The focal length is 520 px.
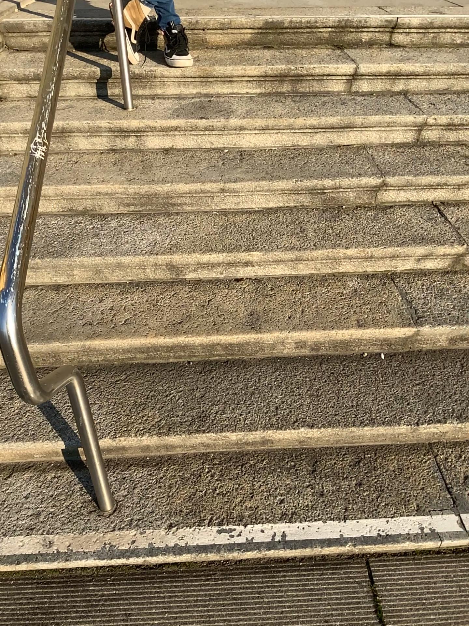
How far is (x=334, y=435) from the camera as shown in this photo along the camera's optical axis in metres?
1.63

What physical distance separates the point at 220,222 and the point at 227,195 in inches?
4.9

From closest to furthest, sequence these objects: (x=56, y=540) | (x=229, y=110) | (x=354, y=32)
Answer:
(x=56, y=540) → (x=229, y=110) → (x=354, y=32)

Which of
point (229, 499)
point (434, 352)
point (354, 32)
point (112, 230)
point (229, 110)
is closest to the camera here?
point (229, 499)

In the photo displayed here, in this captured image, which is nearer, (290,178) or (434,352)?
(434,352)

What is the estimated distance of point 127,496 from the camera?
61.5 inches

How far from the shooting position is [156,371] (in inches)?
71.2

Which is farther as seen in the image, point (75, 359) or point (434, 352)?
point (434, 352)

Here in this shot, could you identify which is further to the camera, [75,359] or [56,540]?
[75,359]

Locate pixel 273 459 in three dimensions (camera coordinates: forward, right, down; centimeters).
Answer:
(167, 13, 50)

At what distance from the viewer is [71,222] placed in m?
2.04

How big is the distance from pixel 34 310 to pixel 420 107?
1.91 m

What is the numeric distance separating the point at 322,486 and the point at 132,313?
2.83 feet

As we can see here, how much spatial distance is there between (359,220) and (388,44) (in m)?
1.13

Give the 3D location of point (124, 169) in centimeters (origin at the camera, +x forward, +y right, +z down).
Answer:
(217, -46, -58)

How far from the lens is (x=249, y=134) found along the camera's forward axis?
224cm

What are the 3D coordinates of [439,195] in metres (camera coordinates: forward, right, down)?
(2.16, 0.86, -0.46)

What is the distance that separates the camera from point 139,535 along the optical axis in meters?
1.46

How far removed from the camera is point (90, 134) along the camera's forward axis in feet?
7.45

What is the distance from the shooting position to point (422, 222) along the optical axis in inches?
82.4

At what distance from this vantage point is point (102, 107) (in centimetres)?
231

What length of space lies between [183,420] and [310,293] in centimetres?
68

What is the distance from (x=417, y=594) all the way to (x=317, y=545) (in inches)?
12.1
